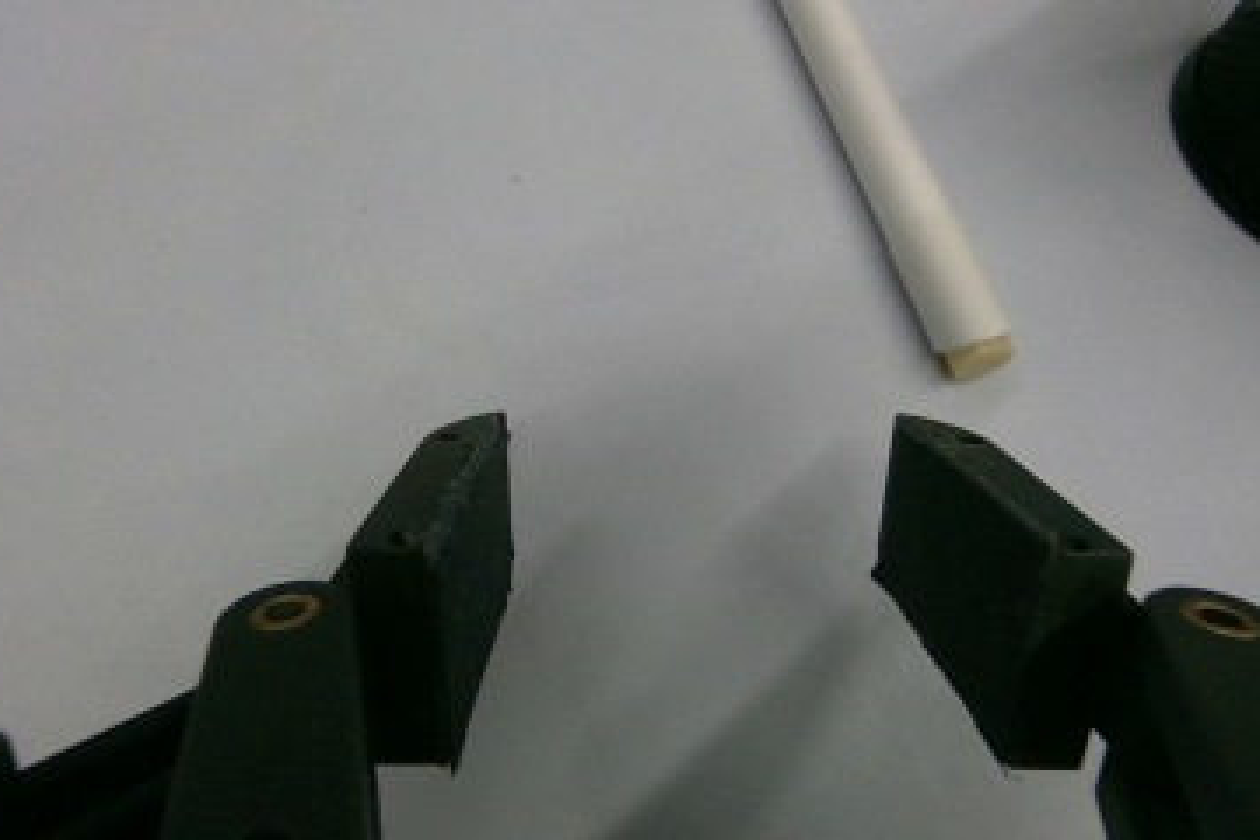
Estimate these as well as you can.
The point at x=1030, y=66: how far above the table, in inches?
0.0
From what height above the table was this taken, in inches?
4.7
